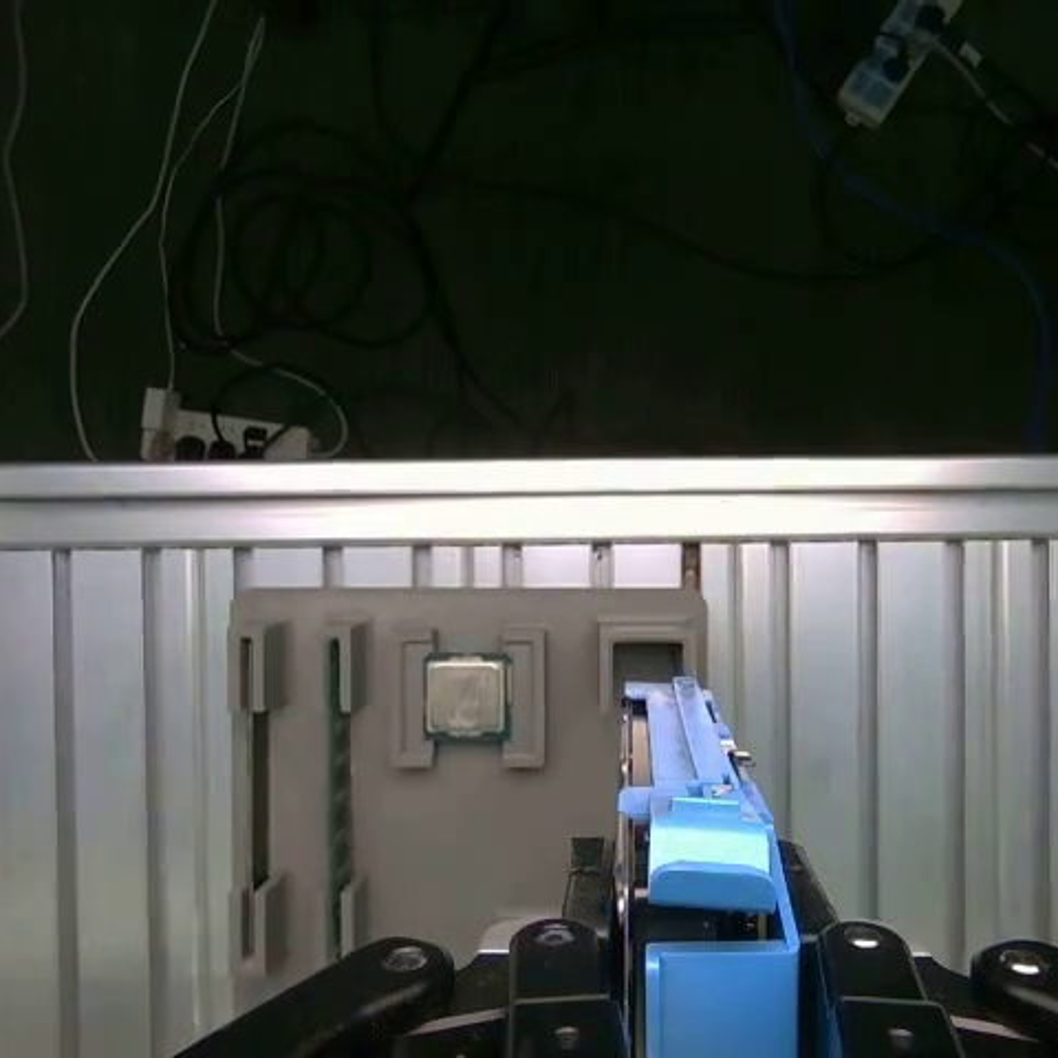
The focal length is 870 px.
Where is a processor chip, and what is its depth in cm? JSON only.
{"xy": [468, 684], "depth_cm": 36.7}
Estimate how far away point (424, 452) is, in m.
1.224
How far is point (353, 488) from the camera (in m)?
0.386
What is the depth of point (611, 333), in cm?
122.6
